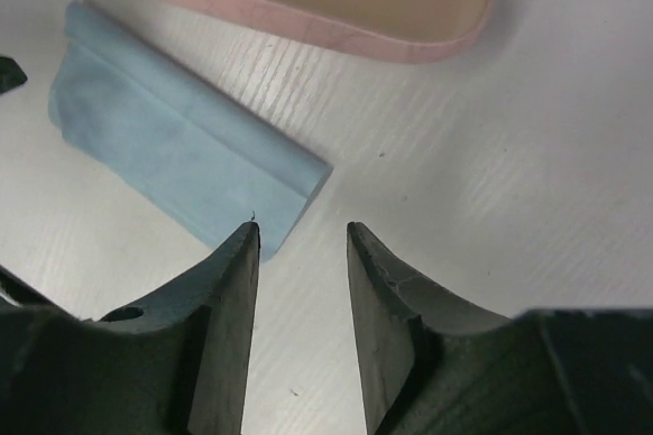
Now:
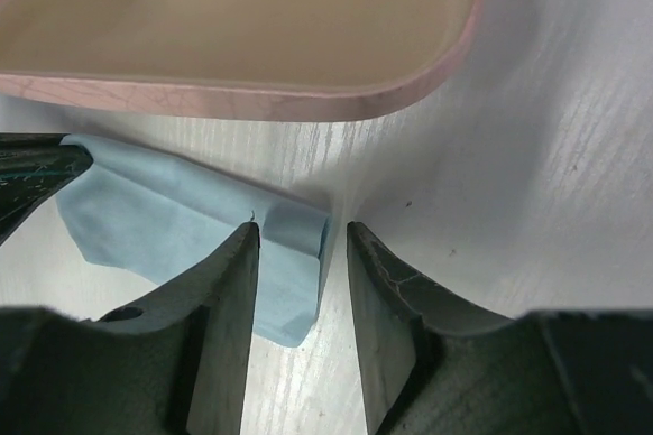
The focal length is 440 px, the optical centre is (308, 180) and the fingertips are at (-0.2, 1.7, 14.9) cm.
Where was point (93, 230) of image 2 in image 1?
[85, 116]
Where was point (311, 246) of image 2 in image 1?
[304, 189]
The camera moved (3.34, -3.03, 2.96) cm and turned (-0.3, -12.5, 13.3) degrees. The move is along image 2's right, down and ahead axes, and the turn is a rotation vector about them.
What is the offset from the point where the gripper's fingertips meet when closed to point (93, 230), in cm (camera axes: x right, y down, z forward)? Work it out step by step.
Match in image 1: (85, 116)
Lens distortion: small
Corrected for the turn = (85, 116) rotated by (0.3, 12.5, -13.3) degrees = (186, 157)
Shift in x = 186 − 93 = 93 px
Pixels from centre = 186 − 308 = -122 px
Depth = (focal length × move right − pixels from centre × move ahead) / shift = (440 × 3.34 − (-122) × 2.96) / 93 = (1469.6 − (-361.12)) / 93 = 1830.72 / 93 = 19.7 cm
Right of the camera = (x − centre x) × depth / focal length = (93 − 308) × 19.7 / 440 = -9.6 cm
Down from the camera = (y − centre y) × depth / focal length = (230 − 180) × 19.7 / 440 = 2.2 cm
Offset = (right, down, depth) − fingertips = (-9.6, 2.2, 19.7) − (-0.2, 1.7, 14.9) = (-9.4, 0.5, 4.8) cm
Between the fingers? no
